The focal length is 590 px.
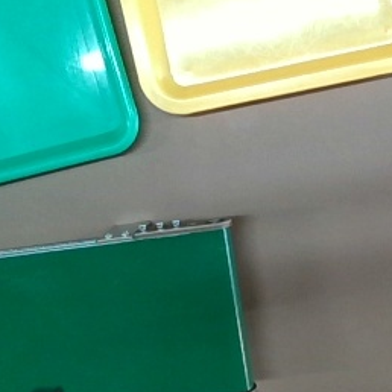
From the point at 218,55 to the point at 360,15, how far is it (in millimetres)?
134

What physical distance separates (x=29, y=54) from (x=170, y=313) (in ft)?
0.892

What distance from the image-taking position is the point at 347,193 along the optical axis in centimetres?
54.0

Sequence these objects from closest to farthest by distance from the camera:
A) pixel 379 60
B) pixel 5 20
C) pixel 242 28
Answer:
pixel 379 60 < pixel 242 28 < pixel 5 20

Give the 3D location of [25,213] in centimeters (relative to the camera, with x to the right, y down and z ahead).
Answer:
(-16.2, 1.7, 59.6)

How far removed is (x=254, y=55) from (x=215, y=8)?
0.055m

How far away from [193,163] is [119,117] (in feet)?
0.262

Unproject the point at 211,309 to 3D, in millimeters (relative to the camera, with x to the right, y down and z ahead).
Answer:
(15, 98, 511)

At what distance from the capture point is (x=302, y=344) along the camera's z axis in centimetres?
57.3

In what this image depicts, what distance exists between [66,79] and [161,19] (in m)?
0.106

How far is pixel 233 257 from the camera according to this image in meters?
0.506

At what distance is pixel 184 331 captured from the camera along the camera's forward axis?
0.518 metres

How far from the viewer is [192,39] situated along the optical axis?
54.0 cm

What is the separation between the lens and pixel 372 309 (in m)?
0.555

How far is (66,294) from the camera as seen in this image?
1.730ft

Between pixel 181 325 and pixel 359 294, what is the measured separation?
17.4 cm

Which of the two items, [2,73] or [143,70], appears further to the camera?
[2,73]

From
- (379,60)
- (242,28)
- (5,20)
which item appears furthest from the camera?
(5,20)

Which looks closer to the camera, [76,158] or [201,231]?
[201,231]

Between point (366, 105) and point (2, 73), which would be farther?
point (2, 73)

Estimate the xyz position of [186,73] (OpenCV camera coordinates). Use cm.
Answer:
(-0.8, -11.2, 54.7)

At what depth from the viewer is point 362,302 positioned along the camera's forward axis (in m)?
0.555

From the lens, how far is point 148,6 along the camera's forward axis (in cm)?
53.7
